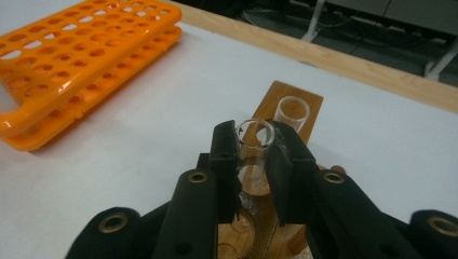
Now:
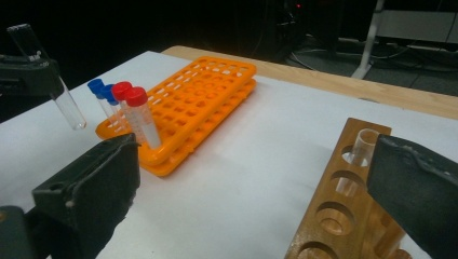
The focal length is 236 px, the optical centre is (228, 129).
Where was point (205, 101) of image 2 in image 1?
[105, 50]
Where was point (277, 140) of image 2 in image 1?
[198, 106]
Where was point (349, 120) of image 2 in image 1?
[274, 84]
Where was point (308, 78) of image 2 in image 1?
[247, 34]
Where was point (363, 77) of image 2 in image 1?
[309, 44]
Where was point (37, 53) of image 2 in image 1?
moved
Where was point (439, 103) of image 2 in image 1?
[373, 72]
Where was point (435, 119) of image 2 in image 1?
[368, 89]
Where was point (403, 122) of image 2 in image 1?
[338, 91]
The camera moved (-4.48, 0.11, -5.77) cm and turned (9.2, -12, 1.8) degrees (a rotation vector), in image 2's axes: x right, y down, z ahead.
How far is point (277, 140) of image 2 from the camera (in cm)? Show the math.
In image 1: (198, 106)
Lens distortion: small
Without the rotation = (198, 106) rotated by (-9.2, 12, -1.8) degrees = (248, 144)
Parallax in x = 248 - 277 = -29 px
Pixels from centre = 248 - 228 = 20 px
Depth = (focal length × move right - pixels from centre × move ahead) / parallax = (236 × (-4.48) - 20 × (-5.77)) / (-29) = (-1057.28 - (-115.4)) / (-29) = -941.88 / (-29) = 32.5 cm
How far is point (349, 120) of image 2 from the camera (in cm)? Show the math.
In image 1: (274, 84)
Lens distortion: small
Without the rotation = (274, 84) rotated by (-9.2, 12, -1.8) degrees = (326, 119)
Parallax in x = 326 - 349 = -23 px
Pixels from centre = 326 - 228 = 98 px
Depth = (focal length × move right - pixels from centre × move ahead) / parallax = (236 × (-4.48) - 98 × (-5.77)) / (-23) = (-1057.28 - (-565.46)) / (-23) = -491.82 / (-23) = 21.4 cm
